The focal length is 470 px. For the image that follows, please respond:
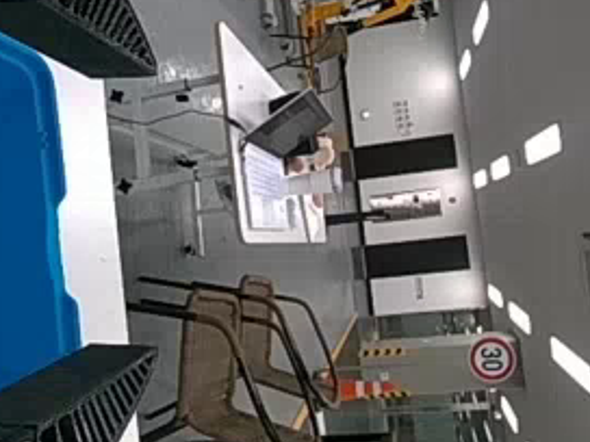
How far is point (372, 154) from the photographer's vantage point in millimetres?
8768

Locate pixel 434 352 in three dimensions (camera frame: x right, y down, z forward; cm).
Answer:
(234.0, 219.0, 775.6)

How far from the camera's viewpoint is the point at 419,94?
8.305m

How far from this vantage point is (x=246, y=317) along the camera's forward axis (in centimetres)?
184.0

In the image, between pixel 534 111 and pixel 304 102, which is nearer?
pixel 304 102

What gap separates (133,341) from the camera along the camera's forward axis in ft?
6.260

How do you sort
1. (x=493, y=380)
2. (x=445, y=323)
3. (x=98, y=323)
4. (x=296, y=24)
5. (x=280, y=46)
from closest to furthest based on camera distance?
(x=98, y=323) → (x=493, y=380) → (x=280, y=46) → (x=296, y=24) → (x=445, y=323)

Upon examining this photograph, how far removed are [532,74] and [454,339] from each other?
4.611 meters

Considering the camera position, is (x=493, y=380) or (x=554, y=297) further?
(x=554, y=297)

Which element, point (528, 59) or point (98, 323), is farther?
point (528, 59)

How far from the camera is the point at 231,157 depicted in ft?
3.973

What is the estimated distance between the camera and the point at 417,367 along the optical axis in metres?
7.811

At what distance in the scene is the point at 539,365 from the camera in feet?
20.670

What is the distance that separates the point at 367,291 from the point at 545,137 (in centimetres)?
542.7

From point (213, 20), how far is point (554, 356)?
5138mm

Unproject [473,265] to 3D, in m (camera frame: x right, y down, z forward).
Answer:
(3.550, 0.881, 9.115)

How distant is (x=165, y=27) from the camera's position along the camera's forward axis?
100.39 inches

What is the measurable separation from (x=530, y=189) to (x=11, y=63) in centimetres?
628.5

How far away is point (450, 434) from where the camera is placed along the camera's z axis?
9959 mm

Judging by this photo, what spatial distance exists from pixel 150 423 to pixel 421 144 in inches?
297.60

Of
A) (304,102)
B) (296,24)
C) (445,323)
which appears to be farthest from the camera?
(445,323)

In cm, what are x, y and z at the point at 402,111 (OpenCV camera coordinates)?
(196.9, -200.7, 844.1)

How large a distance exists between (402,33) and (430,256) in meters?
4.268
